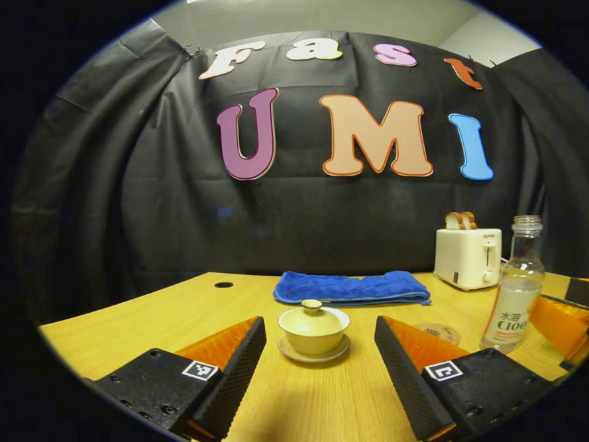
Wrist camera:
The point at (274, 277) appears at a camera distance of 0.628m.
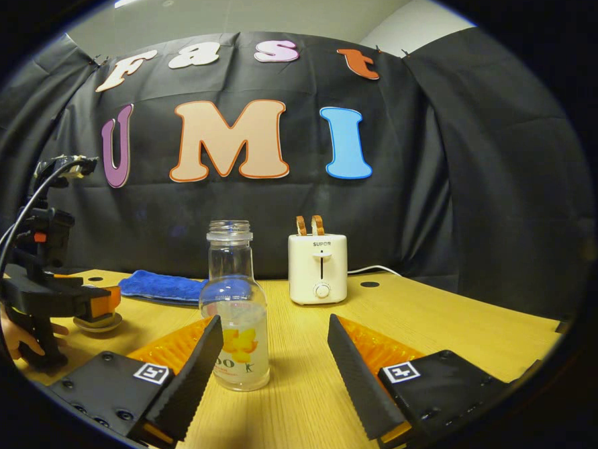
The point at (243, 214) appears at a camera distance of 0.581m.
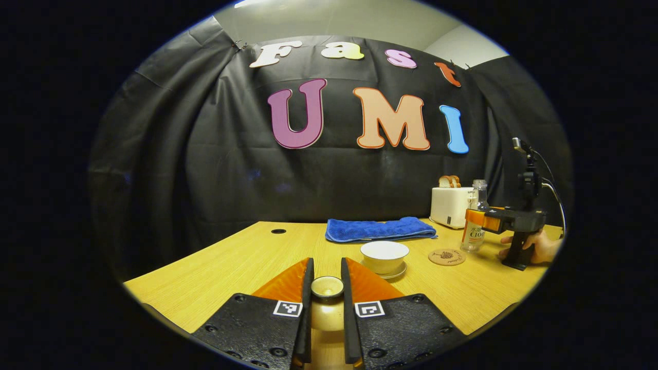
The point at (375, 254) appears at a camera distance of 0.245m.
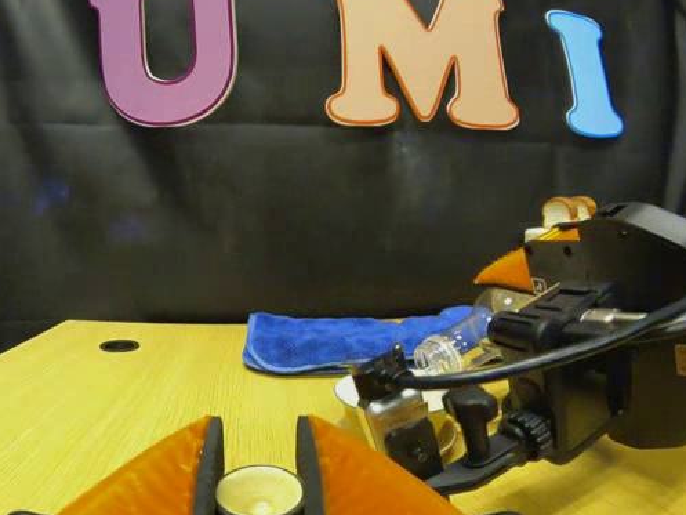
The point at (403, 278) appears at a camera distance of 0.689m.
